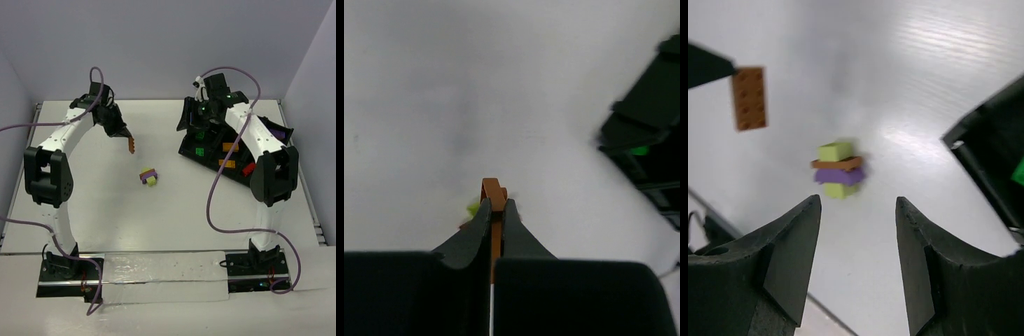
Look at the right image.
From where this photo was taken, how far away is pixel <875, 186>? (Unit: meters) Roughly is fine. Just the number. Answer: 0.35
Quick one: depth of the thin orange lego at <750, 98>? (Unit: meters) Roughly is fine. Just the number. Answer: 0.27
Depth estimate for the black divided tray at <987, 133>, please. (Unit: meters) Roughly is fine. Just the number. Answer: 0.26
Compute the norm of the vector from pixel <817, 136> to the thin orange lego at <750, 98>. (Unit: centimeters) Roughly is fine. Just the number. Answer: 13
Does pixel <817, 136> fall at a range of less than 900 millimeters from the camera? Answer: yes
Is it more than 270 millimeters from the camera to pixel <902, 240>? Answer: no
